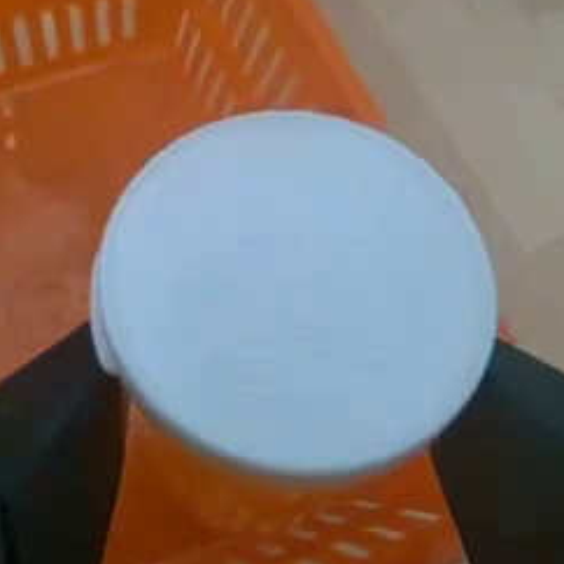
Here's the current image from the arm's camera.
* **width across the white cap at [297, 285] (cm):** 4.7
